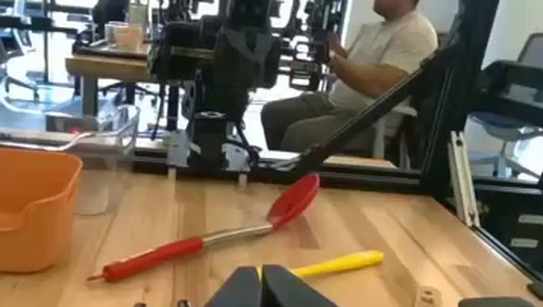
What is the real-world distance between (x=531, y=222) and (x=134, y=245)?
663mm

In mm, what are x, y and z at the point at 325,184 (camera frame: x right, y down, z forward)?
(82, 50, 784)

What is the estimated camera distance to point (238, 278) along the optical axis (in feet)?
0.314

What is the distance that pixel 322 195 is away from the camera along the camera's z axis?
2.453 ft

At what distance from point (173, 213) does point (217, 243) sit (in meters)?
0.091

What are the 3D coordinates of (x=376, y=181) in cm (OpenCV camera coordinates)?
(16.4, 4.6, 80.0)

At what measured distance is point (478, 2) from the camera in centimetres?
74.0

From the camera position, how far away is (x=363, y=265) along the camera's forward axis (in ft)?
1.754

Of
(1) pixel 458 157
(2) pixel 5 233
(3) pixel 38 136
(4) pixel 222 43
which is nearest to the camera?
(2) pixel 5 233

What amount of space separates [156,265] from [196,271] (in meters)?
0.040

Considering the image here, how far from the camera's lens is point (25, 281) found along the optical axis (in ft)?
1.358

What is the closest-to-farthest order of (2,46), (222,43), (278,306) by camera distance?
(278,306), (222,43), (2,46)

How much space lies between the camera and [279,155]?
851mm

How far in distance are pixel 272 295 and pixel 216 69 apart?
496mm

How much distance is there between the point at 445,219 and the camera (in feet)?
2.363

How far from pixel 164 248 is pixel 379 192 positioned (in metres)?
0.416

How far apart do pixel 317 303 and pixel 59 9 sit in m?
4.142

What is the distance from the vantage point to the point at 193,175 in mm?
749

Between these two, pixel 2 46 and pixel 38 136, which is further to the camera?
pixel 2 46

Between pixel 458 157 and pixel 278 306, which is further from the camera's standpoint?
pixel 458 157

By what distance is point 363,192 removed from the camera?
78.1 centimetres

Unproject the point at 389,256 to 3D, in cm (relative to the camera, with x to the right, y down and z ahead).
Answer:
(13.4, 11.9, 57.6)

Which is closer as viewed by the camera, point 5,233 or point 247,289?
point 247,289
